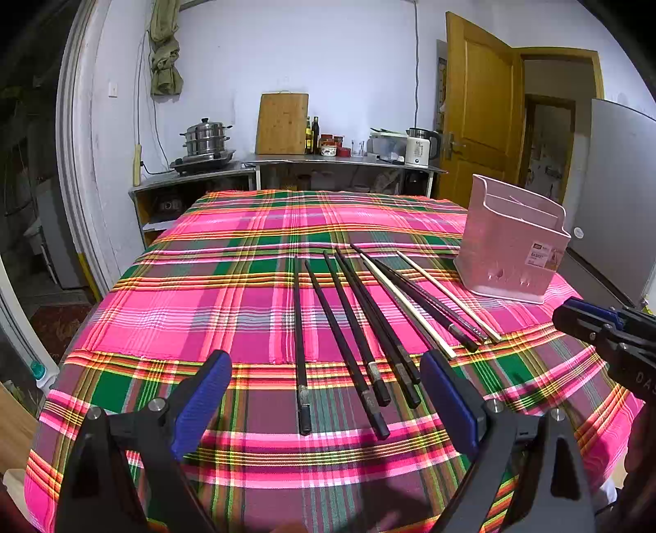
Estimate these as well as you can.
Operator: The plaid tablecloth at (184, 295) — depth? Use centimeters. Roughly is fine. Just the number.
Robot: 26
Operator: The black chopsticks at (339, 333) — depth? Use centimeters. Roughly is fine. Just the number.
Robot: 22
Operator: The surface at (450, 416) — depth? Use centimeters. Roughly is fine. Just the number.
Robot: 7
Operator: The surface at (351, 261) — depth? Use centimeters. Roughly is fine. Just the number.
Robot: 34
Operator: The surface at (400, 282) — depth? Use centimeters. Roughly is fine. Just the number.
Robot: 29
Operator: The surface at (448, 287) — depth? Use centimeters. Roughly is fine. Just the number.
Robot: 29
